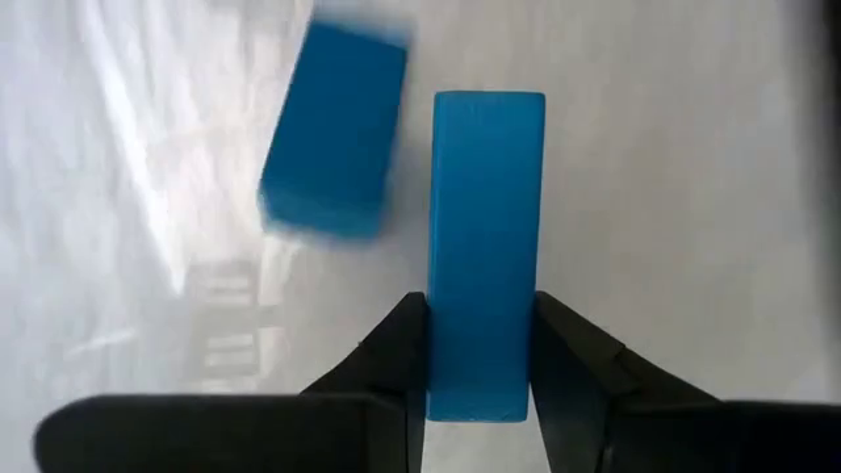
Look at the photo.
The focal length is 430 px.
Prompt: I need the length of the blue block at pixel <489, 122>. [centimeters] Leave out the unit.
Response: 6.8

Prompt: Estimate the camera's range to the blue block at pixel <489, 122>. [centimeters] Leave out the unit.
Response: 8.7

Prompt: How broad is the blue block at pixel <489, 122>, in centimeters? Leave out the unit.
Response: 2.2

